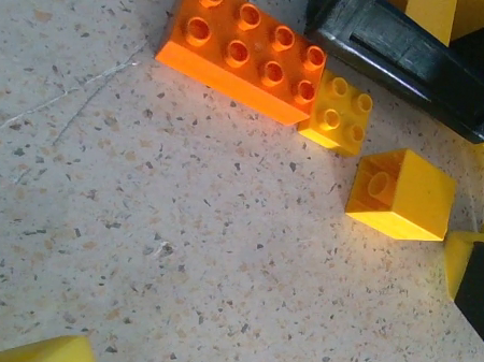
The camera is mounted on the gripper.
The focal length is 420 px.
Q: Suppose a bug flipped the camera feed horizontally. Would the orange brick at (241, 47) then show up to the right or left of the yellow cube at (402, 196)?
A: Right
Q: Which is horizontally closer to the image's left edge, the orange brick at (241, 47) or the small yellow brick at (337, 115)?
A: The orange brick
